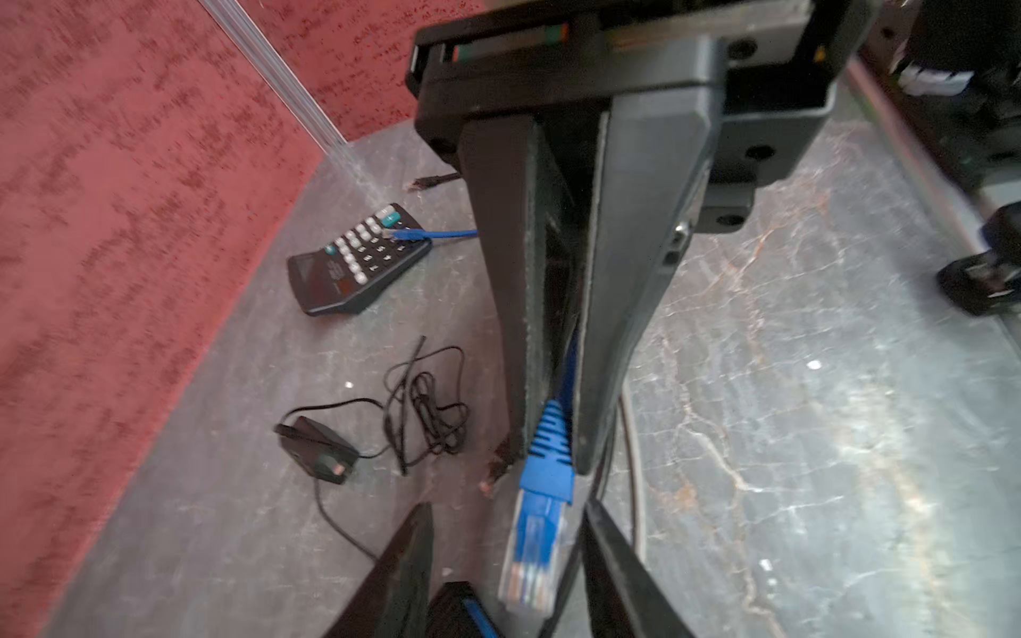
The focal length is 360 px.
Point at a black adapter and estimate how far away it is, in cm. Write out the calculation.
Position in the image: (324, 455)
Endpoints: (287, 425), (349, 475)
Size in pixels = √((349 - 287)² + (475 - 425)²) = 80 px
Physical size ≈ 6.3 cm
Distance from the camera = focal length × physical size / size in pixels = 360 × 6.3 / 80 = 28.4 cm
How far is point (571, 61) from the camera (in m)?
0.08
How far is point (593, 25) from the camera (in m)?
0.08
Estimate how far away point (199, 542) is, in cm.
31.0
